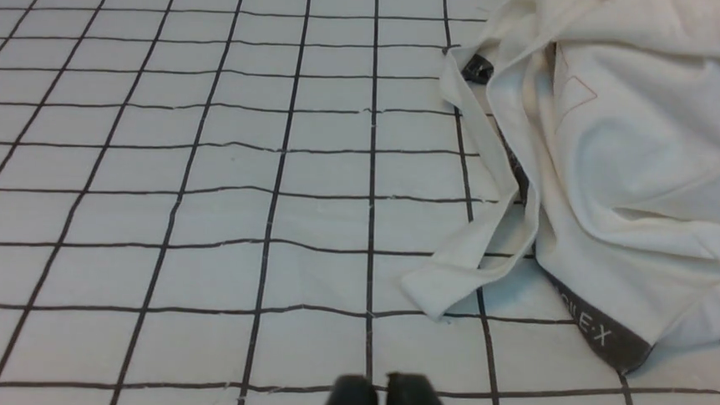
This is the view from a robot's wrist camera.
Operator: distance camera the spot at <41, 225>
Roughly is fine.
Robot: 0.36 m.
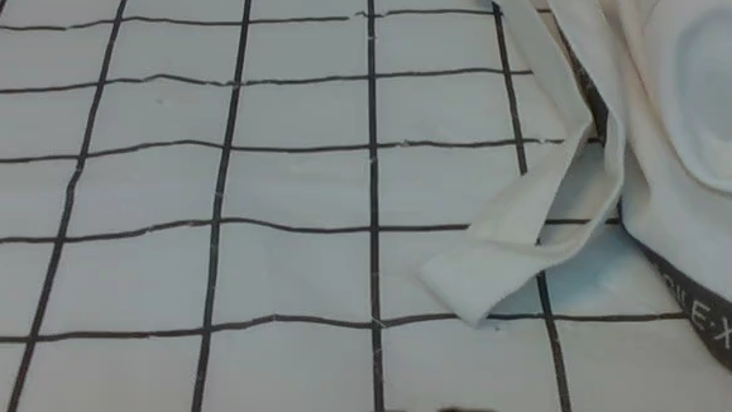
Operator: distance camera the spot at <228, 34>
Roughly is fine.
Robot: 0.43 m.
